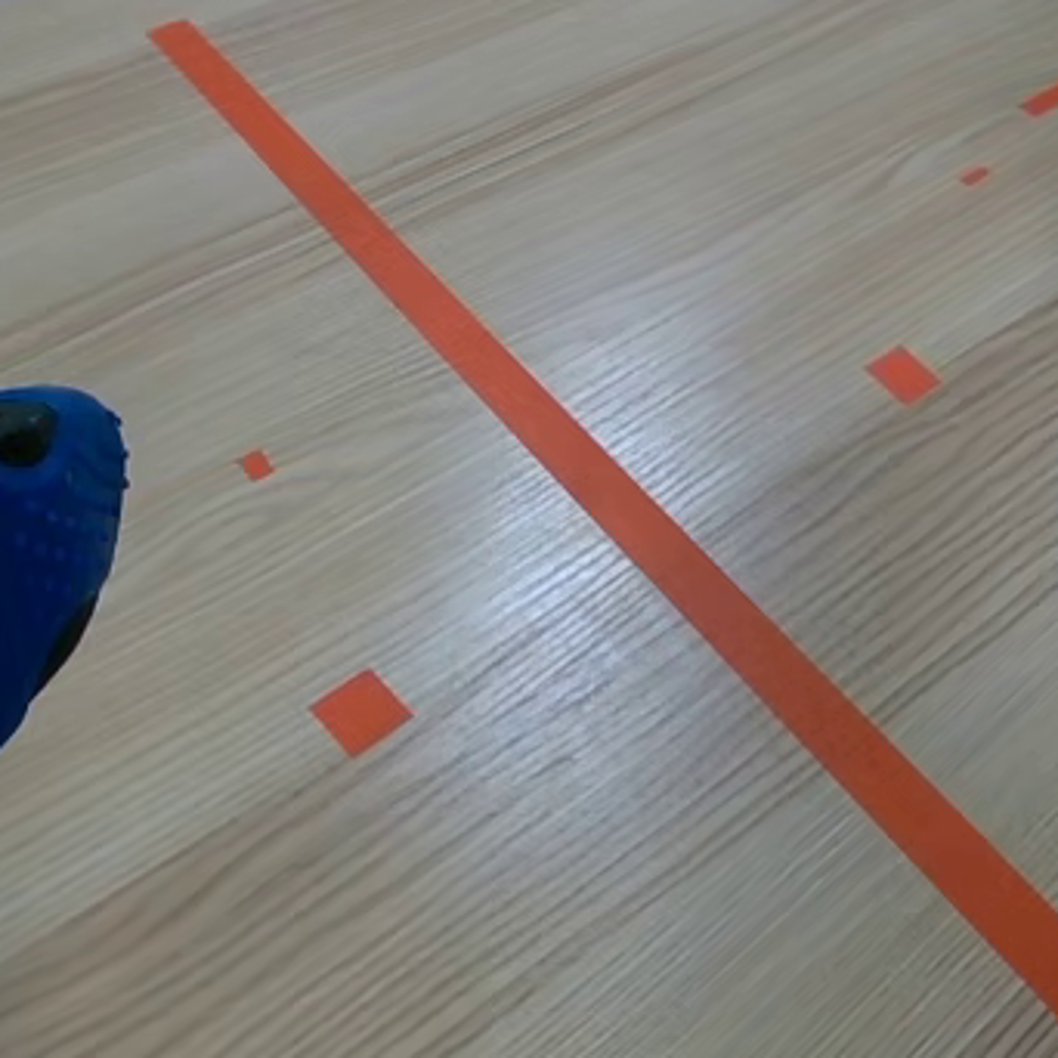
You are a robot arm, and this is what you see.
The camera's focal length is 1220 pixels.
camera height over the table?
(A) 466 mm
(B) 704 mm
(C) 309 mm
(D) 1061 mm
C
